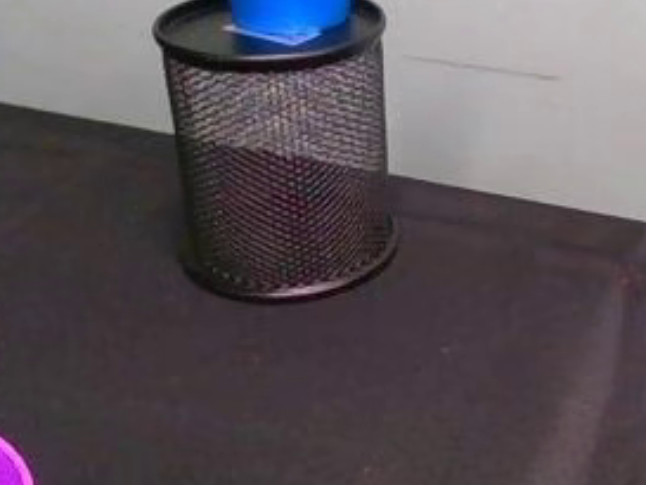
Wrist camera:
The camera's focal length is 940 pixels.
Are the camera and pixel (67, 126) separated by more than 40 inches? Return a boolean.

false

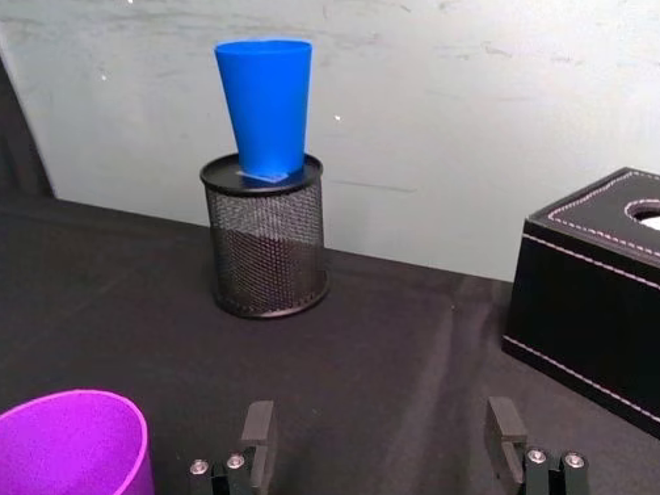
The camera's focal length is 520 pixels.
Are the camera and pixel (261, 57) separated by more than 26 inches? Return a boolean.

false

